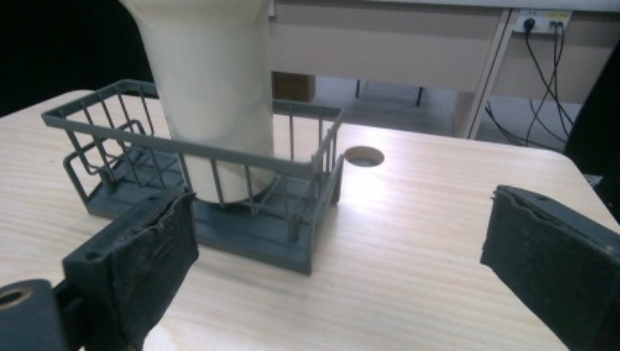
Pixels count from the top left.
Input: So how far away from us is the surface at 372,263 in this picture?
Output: 26.7 cm
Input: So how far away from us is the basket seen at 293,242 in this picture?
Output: 26.0 cm
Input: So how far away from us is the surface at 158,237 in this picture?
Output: 7.2 cm
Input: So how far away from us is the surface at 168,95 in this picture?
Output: 20.3 cm
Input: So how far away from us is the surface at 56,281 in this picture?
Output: 25.2 cm
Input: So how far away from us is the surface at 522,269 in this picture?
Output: 7.8 cm
